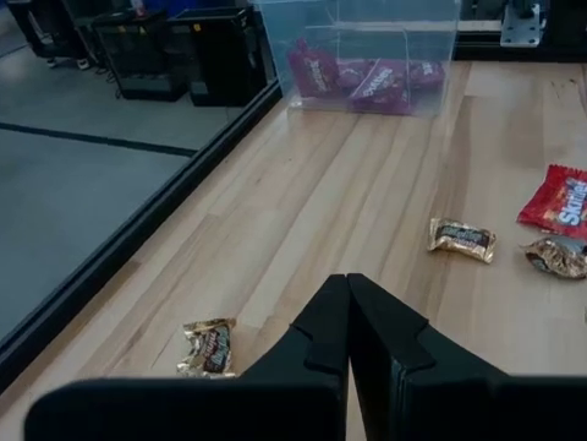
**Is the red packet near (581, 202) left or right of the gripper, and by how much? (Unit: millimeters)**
Right 220 millimeters

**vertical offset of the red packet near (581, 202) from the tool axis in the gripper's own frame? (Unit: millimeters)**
Down 40 millimeters

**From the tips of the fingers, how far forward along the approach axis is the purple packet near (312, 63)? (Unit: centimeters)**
43.8 centimeters

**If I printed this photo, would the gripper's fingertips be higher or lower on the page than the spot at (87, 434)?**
Higher

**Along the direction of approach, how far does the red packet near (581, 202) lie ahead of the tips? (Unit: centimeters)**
21.9 centimeters

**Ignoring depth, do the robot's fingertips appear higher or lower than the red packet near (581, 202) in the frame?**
Lower

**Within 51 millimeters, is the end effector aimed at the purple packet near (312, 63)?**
No

